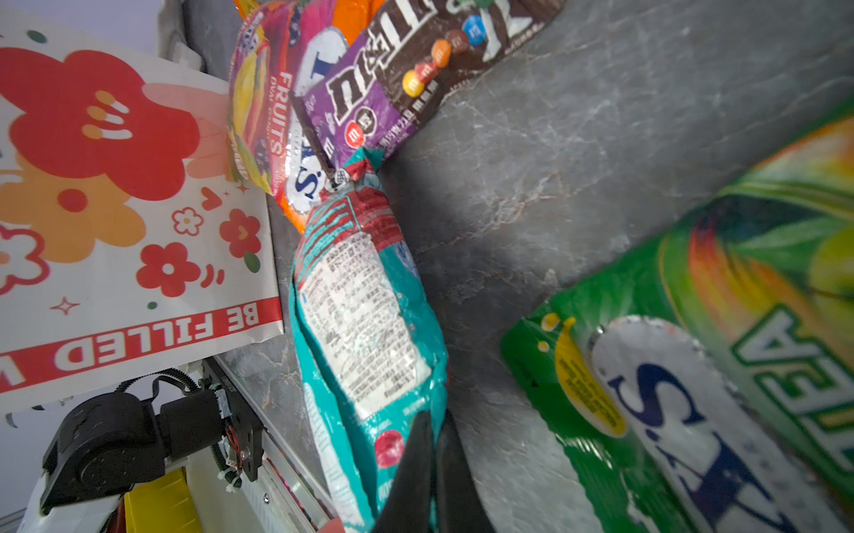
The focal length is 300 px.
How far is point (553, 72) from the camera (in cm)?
10.6
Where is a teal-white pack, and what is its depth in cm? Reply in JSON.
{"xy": [372, 354], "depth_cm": 9.7}
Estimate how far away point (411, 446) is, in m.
0.075
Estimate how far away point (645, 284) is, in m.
0.077
